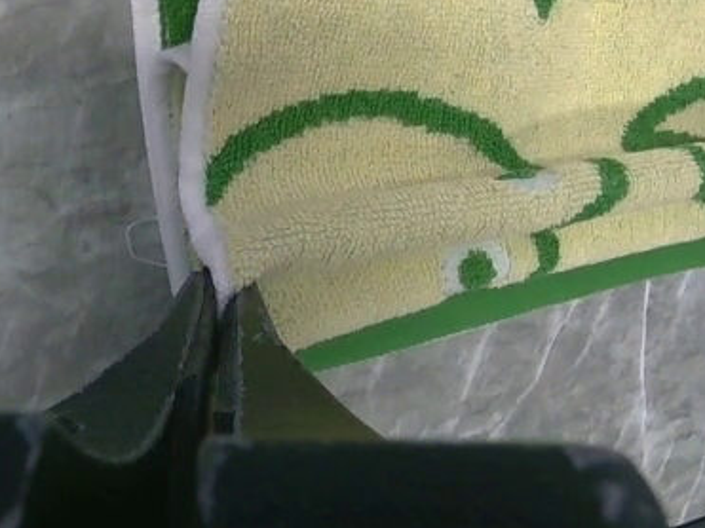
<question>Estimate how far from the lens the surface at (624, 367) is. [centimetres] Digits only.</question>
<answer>28.7</answer>
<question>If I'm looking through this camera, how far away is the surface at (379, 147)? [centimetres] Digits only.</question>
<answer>18.3</answer>
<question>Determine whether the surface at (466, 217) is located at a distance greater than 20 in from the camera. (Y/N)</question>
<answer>N</answer>
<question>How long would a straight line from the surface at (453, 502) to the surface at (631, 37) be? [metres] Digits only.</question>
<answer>0.206</answer>
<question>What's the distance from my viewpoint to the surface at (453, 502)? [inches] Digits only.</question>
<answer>1.3</answer>
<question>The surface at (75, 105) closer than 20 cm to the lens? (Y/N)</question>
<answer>Y</answer>
